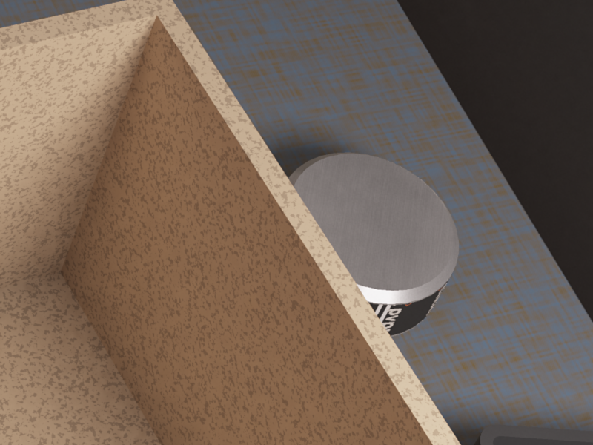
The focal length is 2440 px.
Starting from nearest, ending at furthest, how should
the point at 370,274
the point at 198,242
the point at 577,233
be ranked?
the point at 198,242 → the point at 370,274 → the point at 577,233

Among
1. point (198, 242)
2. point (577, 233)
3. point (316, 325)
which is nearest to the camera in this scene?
point (316, 325)

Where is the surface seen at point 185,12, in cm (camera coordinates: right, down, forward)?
(-5.4, -10.2, 118.3)

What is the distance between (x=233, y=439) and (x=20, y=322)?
4.89 inches

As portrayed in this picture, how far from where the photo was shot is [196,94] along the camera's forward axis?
924mm

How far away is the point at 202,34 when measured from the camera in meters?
1.177

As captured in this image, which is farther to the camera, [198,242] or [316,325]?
[198,242]

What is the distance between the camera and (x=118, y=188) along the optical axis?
3.265 feet

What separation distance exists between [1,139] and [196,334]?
0.109 m

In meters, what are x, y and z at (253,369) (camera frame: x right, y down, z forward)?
(-0.016, 0.057, 0.938)

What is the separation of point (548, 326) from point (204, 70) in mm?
275

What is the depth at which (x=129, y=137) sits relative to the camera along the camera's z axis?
0.977 meters

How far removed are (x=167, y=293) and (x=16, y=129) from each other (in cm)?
9.2

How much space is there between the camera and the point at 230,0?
119.7cm

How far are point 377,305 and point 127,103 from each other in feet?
0.533

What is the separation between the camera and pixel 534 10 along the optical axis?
1.246 m

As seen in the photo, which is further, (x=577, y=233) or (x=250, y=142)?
(x=577, y=233)

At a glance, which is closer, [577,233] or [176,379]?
[176,379]

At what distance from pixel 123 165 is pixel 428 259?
0.544 ft

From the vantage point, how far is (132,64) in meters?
0.954

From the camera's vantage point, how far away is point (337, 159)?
1104 millimetres

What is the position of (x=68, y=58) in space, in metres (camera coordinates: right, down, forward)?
(-0.087, -0.062, 0.928)

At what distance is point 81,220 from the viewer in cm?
102.9
